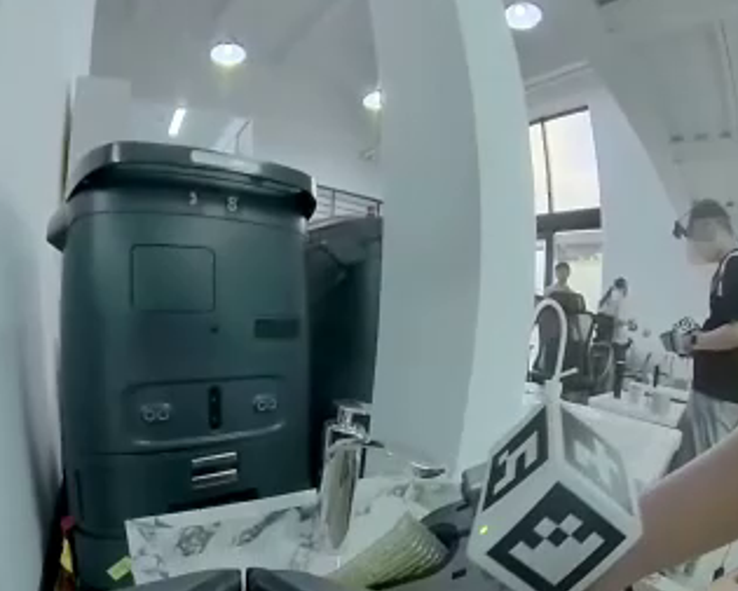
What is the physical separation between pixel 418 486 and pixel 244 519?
27.8 centimetres

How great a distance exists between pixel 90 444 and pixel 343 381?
773 mm

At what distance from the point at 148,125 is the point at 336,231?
5.011 m

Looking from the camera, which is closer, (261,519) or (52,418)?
(261,519)

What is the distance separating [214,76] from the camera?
452.6 centimetres

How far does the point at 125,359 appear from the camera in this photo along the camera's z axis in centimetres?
51.7

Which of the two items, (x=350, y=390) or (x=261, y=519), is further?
(x=350, y=390)

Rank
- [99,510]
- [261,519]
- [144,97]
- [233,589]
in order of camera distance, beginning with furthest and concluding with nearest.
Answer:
[144,97]
[99,510]
[261,519]
[233,589]

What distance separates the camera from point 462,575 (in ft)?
0.621

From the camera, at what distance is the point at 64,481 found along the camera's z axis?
770 millimetres

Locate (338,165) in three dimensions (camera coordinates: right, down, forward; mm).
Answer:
(-413, -2081, 5838)

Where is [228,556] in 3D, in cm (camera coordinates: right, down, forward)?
(-13.4, 27.5, 28.4)

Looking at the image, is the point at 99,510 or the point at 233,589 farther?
the point at 99,510

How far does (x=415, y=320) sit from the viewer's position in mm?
753

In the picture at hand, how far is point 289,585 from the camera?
2.90 inches

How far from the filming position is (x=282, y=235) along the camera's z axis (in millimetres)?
784

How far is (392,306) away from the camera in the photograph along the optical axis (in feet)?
2.644

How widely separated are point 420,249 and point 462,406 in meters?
0.316

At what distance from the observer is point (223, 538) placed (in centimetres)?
29.5

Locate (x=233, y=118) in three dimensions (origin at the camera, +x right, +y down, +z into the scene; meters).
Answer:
(-1.813, -2.720, 4.996)

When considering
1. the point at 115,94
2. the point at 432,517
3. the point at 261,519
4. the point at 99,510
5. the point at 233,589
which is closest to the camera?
the point at 233,589

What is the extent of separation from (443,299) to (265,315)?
35.5 centimetres

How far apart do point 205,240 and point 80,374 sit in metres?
0.353
